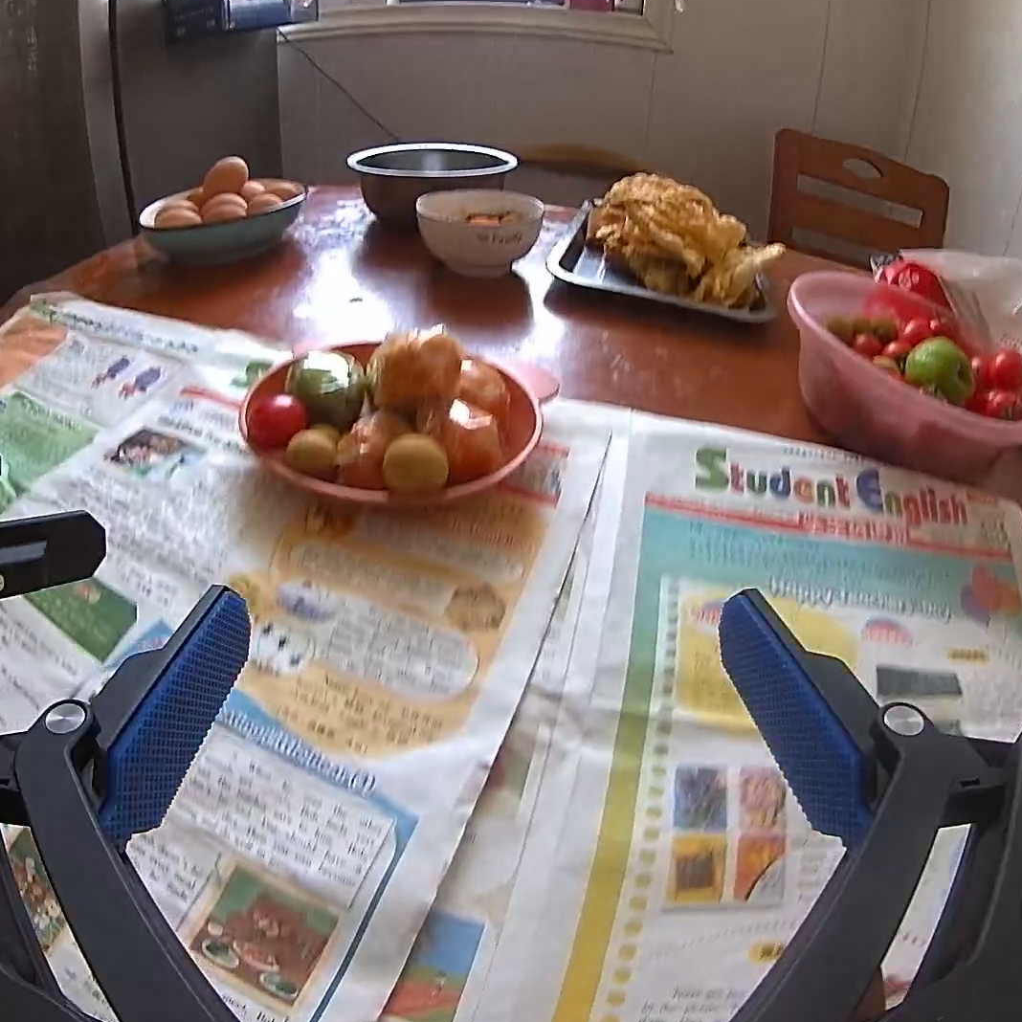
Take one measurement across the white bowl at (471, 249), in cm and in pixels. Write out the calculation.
Physical span ≈ 9.9 cm
Edge pixels: (420, 233), (539, 233)
Apparent span = 539 − 420 = 119 px
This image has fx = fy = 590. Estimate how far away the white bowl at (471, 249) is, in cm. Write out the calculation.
Depth = focal length × physical span ÷ apparent span = 590 × 9.9 ÷ 119 = 49.1 cm
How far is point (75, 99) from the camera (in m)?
0.634
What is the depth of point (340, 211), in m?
0.657
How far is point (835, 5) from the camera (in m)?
0.848
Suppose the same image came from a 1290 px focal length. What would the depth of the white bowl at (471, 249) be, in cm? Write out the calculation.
Depth = focal length × physical span ÷ apparent span = 1290 × 9.9 ÷ 119 = 107.3 cm
